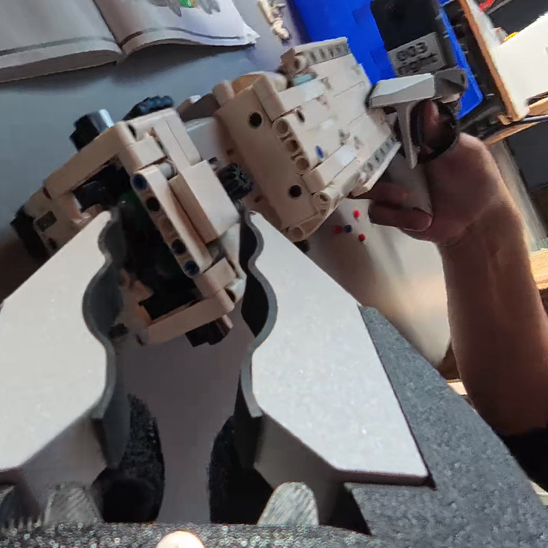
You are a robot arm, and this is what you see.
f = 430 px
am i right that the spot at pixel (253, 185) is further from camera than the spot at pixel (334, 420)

Yes.

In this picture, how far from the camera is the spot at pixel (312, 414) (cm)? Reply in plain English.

Roughly 7.5 cm from the viewpoint.

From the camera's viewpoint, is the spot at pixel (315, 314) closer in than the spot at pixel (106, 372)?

No.

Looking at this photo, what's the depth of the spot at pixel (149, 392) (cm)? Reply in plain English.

I'd estimate 19.3 cm.

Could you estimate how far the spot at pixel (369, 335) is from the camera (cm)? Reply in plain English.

9.3 cm.

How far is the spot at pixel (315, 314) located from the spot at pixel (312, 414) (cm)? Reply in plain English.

They're about 2.7 cm apart.

